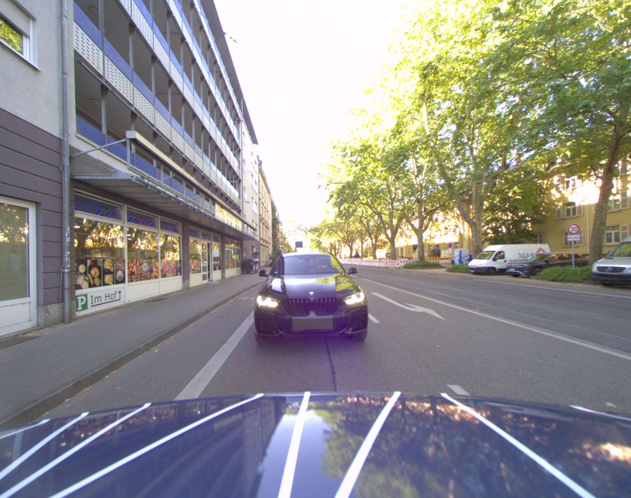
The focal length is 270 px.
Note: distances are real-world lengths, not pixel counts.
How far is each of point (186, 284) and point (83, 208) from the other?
17.0 feet

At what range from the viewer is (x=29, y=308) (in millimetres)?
4853

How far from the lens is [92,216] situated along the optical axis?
7619mm

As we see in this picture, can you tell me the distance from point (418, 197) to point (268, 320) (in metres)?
32.0

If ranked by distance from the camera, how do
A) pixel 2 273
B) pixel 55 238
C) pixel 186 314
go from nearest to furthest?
pixel 2 273 < pixel 55 238 < pixel 186 314

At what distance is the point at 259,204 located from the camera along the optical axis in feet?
120

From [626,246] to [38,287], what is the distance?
68.9 feet

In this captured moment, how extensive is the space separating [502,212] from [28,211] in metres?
38.5

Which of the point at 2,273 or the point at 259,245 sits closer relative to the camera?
the point at 2,273

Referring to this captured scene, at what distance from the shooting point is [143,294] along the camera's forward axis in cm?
862

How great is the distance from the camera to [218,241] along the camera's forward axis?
1791 centimetres

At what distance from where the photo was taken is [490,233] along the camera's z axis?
32032 mm

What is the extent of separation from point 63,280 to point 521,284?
19.5 m

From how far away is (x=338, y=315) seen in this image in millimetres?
4192

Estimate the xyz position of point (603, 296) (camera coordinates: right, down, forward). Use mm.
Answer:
(10931, 1824, 10389)

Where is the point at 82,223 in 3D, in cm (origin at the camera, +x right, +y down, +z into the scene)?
(-557, -61, 621)

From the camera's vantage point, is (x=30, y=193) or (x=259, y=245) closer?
(x=30, y=193)

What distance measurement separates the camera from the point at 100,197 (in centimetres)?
668

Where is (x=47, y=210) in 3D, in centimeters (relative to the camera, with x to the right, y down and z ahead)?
(-538, -76, 520)

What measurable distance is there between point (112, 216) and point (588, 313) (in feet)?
46.5

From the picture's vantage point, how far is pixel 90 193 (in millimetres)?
6355

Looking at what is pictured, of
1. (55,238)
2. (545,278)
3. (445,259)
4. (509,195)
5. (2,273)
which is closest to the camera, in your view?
(2,273)

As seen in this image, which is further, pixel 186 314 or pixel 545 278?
pixel 545 278
